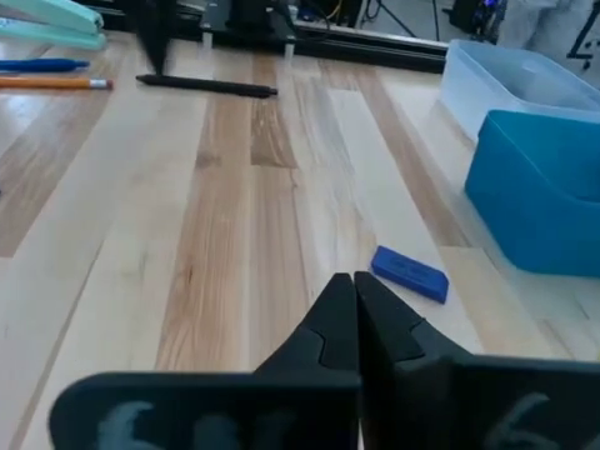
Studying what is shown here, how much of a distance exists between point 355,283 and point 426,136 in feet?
1.212

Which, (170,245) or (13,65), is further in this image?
(13,65)

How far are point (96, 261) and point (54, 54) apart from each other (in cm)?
32.5

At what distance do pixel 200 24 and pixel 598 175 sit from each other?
0.477 metres

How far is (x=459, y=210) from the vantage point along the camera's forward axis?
0.333 m

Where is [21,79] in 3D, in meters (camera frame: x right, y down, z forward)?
(-0.255, -0.133, 0.371)

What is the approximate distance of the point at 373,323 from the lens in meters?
0.076

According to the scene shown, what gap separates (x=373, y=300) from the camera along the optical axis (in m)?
0.086

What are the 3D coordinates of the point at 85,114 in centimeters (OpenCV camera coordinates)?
(-18.7, -9.7, 35.5)

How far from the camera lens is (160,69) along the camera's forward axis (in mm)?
306

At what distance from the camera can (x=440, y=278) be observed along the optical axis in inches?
10.16

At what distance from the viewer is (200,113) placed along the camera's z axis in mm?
391

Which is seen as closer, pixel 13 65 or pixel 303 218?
pixel 303 218

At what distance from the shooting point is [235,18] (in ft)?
1.761

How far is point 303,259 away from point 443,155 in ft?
0.718

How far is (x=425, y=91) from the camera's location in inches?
20.96

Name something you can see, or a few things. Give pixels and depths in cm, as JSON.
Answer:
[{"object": "blue eraser", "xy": [409, 274], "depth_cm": 25.7}]

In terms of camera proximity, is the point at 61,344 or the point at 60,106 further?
the point at 60,106
